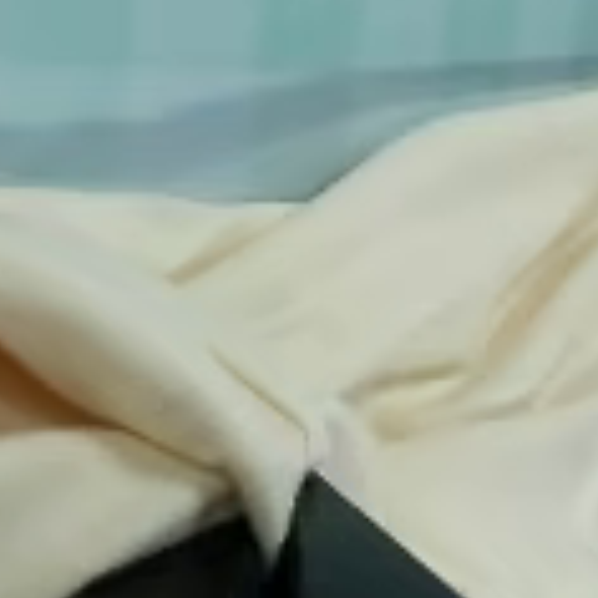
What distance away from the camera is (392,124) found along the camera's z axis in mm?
326

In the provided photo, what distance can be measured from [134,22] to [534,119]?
14.8cm

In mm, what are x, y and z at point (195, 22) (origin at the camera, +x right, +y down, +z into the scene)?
(-22, -59, 259)

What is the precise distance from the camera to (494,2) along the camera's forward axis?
35.4 centimetres

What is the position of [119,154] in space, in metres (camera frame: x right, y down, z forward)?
(-0.037, -0.030, 0.250)

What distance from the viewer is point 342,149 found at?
311 millimetres

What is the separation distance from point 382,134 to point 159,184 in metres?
0.083

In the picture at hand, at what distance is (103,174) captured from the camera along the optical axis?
24.8cm

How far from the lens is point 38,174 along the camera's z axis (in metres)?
0.234

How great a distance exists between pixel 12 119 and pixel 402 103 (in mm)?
131

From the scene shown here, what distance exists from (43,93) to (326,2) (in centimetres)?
8.9

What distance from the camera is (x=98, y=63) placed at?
24.1 centimetres

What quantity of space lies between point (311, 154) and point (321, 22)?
32 mm

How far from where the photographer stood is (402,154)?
1.010 feet

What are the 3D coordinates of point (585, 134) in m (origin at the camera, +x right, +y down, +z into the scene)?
(0.088, -0.051, 0.377)

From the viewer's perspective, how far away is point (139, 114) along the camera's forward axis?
25.2 cm

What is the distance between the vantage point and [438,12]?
33.2 centimetres
